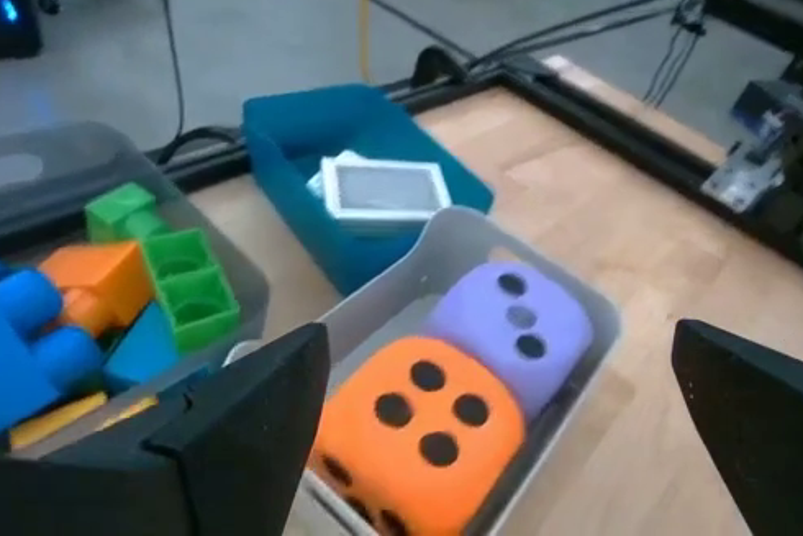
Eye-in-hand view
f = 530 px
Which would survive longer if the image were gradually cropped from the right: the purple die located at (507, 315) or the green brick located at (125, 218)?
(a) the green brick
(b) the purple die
(a)

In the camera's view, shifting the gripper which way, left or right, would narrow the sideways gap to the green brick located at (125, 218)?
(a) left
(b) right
(a)

